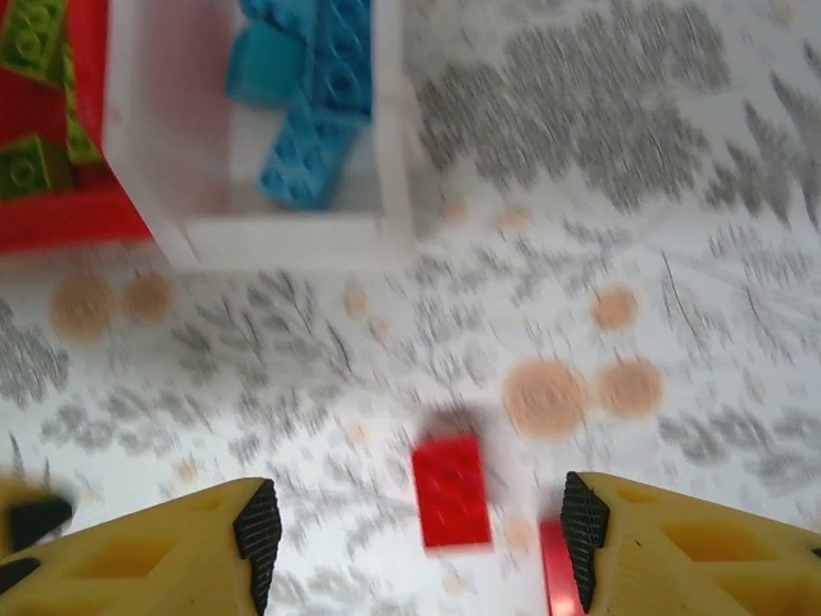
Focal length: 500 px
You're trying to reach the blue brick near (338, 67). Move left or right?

The side of the gripper that the blue brick near (338, 67) is on is the left.

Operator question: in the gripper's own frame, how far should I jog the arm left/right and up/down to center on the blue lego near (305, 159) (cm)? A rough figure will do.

The in-plane displacement from the gripper axis to the blue lego near (305, 159) amounts to 5 cm left and 3 cm up.

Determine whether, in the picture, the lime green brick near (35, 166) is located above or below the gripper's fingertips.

In the picture, the lime green brick near (35, 166) is above the gripper's fingertips.

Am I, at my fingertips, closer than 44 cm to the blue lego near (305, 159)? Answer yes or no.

yes

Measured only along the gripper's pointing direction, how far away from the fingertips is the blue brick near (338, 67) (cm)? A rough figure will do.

For the fingertips to be even with the blue brick near (338, 67), the arm must advance 18 cm.

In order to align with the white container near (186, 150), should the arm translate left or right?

From the hand's current position, the white container near (186, 150) is to the left.

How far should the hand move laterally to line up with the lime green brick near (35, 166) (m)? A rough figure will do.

I need to move sideways to line up with the lime green brick near (35, 166), and the move is 0.20 m left.

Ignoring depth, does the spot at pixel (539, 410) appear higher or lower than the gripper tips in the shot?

The spot at pixel (539, 410) is higher in the shot.

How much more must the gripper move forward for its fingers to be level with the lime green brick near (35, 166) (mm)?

Moving straight along its axis, the tool tip reaches the level of the lime green brick near (35, 166) after 203 mm.

